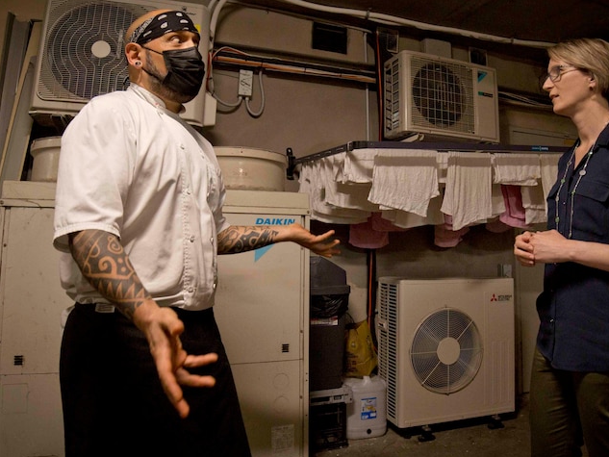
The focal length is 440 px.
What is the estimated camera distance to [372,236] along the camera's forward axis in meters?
2.84

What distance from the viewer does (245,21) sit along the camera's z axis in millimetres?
2767

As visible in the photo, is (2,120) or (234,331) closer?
(234,331)

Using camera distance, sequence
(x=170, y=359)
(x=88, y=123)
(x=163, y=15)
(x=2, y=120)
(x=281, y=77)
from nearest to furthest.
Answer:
1. (x=170, y=359)
2. (x=88, y=123)
3. (x=163, y=15)
4. (x=2, y=120)
5. (x=281, y=77)

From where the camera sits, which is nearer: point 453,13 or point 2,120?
point 2,120

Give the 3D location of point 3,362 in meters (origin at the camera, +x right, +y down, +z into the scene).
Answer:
(-1.15, 0.52, 1.78)

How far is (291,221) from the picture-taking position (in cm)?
206

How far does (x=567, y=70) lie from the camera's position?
125 cm

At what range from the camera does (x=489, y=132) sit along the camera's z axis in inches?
113

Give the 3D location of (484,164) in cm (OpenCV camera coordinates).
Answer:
(102, -36, 242)

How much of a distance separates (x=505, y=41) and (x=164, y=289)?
309 cm

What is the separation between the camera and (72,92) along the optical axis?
2.09m

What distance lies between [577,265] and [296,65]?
2169mm

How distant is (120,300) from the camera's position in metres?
0.84

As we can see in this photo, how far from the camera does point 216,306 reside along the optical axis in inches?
77.0

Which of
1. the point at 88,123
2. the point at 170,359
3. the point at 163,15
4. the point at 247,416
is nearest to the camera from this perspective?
the point at 170,359

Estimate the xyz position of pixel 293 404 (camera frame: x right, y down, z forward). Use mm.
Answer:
(-45, 801, 2009)

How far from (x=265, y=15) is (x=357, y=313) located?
1992 mm

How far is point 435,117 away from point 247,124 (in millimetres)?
1184

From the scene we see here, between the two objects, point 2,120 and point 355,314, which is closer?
point 2,120

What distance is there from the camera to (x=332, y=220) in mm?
2629

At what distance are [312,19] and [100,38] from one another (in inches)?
53.2

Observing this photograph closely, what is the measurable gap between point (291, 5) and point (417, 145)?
50.7 inches
